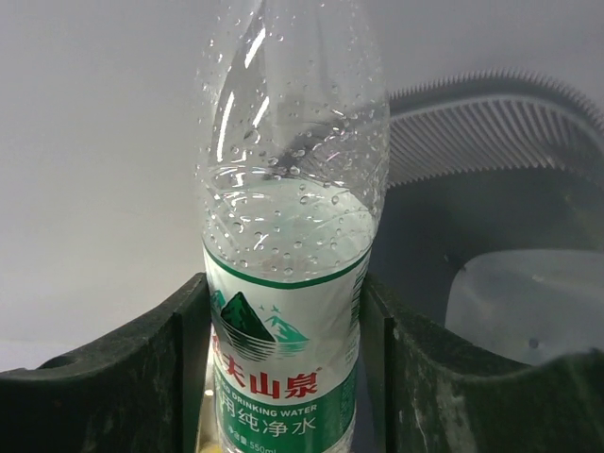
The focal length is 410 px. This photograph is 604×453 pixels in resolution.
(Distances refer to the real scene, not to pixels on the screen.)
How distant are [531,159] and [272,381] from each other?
0.722ft

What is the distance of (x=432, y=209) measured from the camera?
1.234 ft

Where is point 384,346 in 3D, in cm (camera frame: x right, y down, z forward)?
(2.0, 2.9, 10.0)

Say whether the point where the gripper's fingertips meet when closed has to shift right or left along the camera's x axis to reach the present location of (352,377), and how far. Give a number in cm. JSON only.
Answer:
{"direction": "right", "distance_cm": 2.3}

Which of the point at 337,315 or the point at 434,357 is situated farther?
the point at 337,315

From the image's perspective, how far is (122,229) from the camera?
0.521m

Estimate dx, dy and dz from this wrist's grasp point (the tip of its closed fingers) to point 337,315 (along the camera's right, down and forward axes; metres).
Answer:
(0.016, 0.007, -0.026)

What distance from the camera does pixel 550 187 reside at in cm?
28.5

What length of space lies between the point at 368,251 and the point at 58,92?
31.5 cm

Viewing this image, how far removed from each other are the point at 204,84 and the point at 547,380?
341 millimetres

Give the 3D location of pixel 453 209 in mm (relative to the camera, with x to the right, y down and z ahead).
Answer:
(139, -15, 373)

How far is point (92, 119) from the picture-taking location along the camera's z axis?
0.354 m

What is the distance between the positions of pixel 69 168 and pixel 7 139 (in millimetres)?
57

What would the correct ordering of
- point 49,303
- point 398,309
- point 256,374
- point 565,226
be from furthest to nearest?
1. point 49,303
2. point 565,226
3. point 256,374
4. point 398,309

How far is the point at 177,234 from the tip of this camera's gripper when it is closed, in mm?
428

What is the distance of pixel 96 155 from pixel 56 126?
0.045m

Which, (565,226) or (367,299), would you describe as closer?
(367,299)

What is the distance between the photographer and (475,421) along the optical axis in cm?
5.3

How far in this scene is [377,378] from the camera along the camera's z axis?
11.1 cm

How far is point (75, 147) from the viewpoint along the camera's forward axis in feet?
1.255

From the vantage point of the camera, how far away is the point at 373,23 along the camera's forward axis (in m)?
0.305

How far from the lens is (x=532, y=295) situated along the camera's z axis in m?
0.430

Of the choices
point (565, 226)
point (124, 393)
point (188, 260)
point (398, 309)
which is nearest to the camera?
point (124, 393)

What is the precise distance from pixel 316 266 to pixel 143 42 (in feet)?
0.862

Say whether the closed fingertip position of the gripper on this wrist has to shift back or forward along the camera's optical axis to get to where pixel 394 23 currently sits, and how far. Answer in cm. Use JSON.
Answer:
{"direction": "forward", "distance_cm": 15.5}

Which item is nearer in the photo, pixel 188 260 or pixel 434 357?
pixel 434 357

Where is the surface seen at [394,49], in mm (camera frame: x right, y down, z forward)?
(74, -141, 324)
